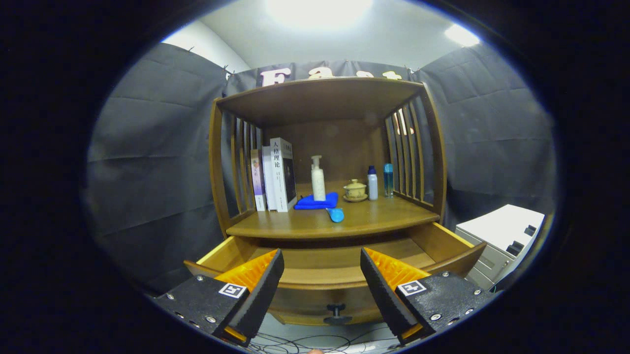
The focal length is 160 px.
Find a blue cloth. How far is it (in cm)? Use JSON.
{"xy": [307, 204], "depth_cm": 51.7}
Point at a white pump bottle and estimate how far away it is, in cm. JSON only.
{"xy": [316, 171], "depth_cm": 54.7}
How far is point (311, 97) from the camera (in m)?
0.373
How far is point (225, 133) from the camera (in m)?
0.926
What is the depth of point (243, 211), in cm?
44.5
